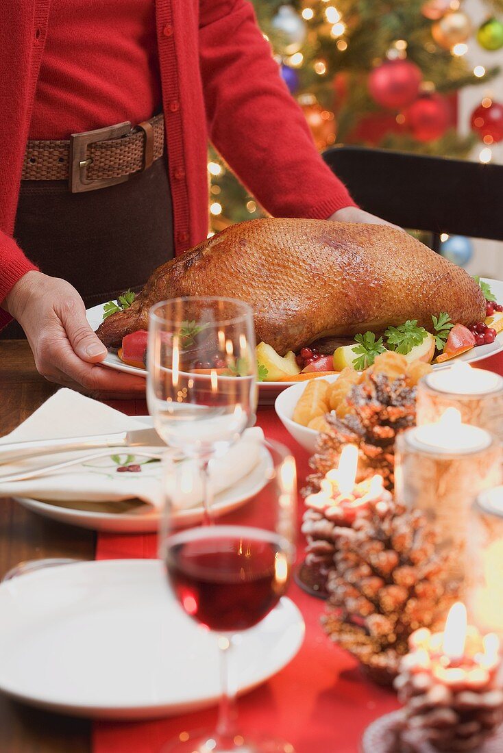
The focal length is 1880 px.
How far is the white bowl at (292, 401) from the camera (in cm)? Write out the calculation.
Endpoints: (335, 374), (311, 454)
Physical span ≈ 7.7 cm
Apparent span = √((335 − 311)² + (454 − 374)²) = 84 px
Depth = focal length × physical span ÷ apparent span = 1880 × 7.7 ÷ 84 = 172.3 cm
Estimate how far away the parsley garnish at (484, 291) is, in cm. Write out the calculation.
Endpoints: (478, 277), (493, 303)
Physical span ≈ 3.8 cm
Apparent span = √((493 − 478)² + (303 − 277)²) = 30 px
Depth = focal length × physical span ÷ apparent span = 1880 × 3.8 ÷ 30 = 238.1 cm
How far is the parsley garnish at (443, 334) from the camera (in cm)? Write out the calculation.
Endpoints: (440, 312), (442, 351)
Physical span ≈ 4.2 cm
Apparent span = √((442 − 440)² + (351 − 312)²) = 39 px
Depth = focal length × physical span ÷ apparent span = 1880 × 4.2 ÷ 39 = 202.5 cm
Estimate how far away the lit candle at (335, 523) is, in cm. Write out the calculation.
Endpoints: (377, 475), (301, 588)
Physical span ≈ 10.2 cm
Apparent span = √((377 − 301)² + (588 − 475)²) = 136 px
Depth = focal length × physical span ÷ apparent span = 1880 × 10.2 ÷ 136 = 141.0 cm
